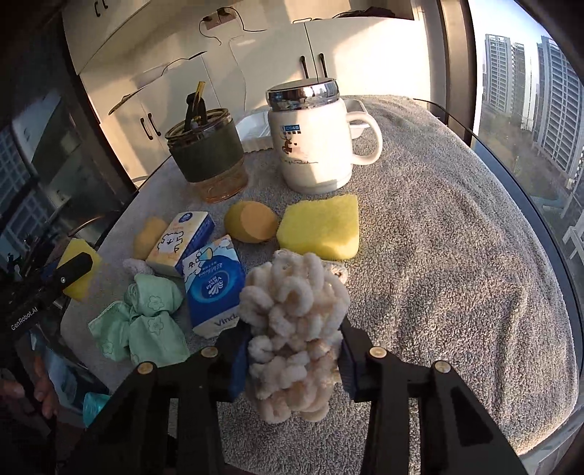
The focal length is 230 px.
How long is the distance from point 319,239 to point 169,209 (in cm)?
26.3

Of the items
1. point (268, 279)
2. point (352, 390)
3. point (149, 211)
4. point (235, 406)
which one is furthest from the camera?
point (149, 211)

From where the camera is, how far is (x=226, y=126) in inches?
8.69

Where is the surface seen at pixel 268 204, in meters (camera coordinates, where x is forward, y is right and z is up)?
(0.251, -0.027, 0.056)

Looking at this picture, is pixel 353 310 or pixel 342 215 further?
pixel 342 215

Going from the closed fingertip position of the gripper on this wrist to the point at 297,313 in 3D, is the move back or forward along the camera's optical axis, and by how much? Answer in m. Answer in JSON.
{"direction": "back", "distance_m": 0.044}

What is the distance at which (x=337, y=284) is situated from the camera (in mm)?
95

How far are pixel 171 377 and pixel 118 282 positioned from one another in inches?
9.93

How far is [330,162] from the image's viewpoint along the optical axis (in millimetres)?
213

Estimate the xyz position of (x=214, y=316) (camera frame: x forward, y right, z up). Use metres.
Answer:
(0.145, -0.054, -0.043)

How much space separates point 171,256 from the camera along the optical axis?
196 mm

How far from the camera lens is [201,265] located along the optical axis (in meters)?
0.175

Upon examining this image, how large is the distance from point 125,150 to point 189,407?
1.352 meters

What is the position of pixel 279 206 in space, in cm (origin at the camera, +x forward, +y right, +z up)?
(24.1, -1.5, 5.1)

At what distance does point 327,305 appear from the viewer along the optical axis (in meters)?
0.088

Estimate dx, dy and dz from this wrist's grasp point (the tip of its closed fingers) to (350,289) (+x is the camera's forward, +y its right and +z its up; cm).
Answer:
(3.4, 4.2, 1.0)

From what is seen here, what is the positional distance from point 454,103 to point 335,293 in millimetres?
811

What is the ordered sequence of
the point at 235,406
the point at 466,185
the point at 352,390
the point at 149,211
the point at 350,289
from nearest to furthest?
the point at 352,390 → the point at 235,406 → the point at 350,289 → the point at 466,185 → the point at 149,211

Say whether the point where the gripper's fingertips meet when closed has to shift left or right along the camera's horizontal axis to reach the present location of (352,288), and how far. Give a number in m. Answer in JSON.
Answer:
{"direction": "right", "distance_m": 0.043}

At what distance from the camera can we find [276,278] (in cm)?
9.3

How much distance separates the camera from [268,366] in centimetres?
8.1

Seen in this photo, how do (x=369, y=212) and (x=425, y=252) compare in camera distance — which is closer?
(x=425, y=252)

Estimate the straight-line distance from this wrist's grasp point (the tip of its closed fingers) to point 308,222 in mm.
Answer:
82

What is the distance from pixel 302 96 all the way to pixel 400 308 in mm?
195

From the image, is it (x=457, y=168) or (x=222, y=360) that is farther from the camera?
(x=457, y=168)

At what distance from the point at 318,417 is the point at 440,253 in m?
0.154

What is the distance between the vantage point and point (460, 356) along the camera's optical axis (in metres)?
0.107
